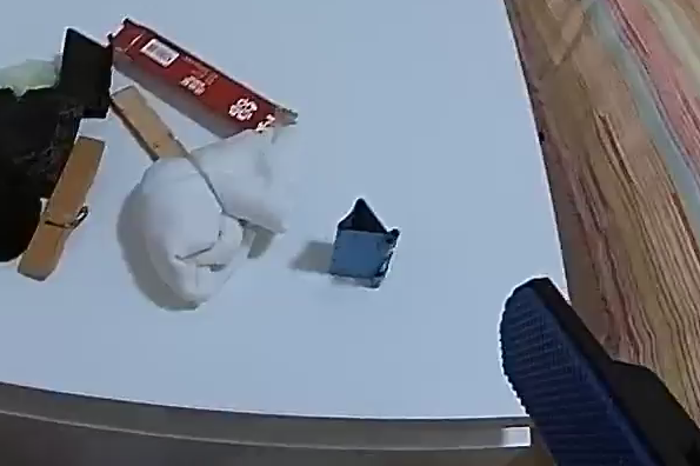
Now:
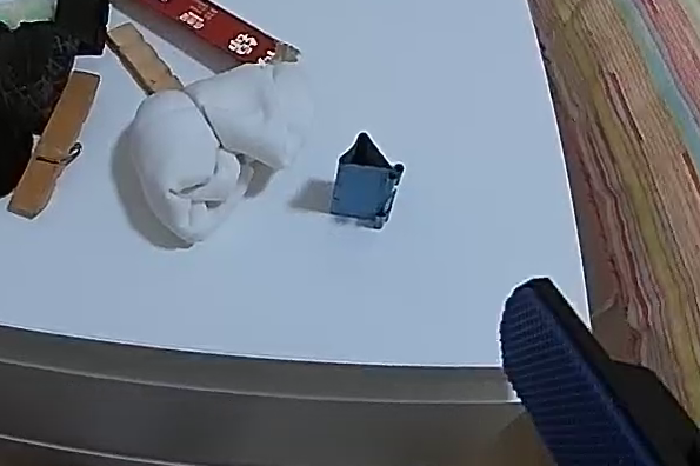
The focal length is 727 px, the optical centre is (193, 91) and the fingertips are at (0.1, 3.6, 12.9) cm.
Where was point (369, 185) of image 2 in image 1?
[366, 249]
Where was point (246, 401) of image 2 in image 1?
[247, 450]
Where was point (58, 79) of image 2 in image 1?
[65, 144]
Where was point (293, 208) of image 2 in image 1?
[293, 269]
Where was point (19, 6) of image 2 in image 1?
[24, 71]
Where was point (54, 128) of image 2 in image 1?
[62, 193]
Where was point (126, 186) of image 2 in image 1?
[132, 249]
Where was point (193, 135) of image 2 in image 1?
[197, 201]
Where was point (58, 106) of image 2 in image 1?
[65, 171]
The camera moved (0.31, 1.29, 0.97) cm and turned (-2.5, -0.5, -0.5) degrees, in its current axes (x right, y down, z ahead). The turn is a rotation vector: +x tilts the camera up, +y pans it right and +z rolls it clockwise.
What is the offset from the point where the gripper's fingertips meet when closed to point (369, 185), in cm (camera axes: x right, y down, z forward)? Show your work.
In image 1: (366, 249)
Lens distortion: too large to triangulate
Estimated depth ≈ 23.5 cm
Right of the camera = (x − centre x) × depth ÷ focal length = (369 − 193) × 23.5 ÷ 727 = 5.7 cm
Down from the camera = (y − centre y) × depth ÷ focal length = (185 − 91) × 23.5 ÷ 727 = 3.0 cm
From the fingertips = (right, down, depth) − fingertips = (5.7, 3.0, 23.5) − (0.1, 3.6, 12.9) = (5.6, -0.6, 10.6) cm
Between the fingers? no
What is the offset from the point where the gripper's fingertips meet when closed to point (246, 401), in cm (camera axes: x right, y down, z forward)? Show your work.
In image 1: (247, 450)
Lens distortion: too large to triangulate
Estimated depth ≈ 26.6 cm
Right of the camera ≈ 2.1 cm
Down from the camera ≈ 12.2 cm
From the fingertips = (right, down, depth) − fingertips = (2.1, 12.2, 26.6) − (0.1, 3.6, 12.9) = (2.0, 8.6, 13.7) cm
Between the fingers? no
